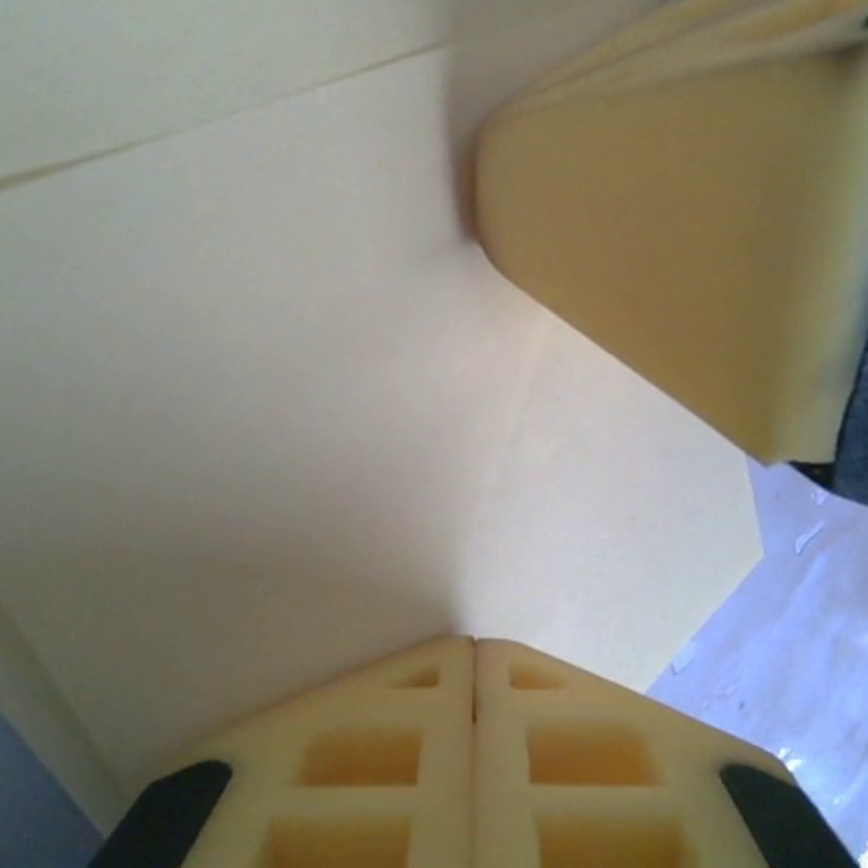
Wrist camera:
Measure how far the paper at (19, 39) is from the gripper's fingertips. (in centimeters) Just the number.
7.8
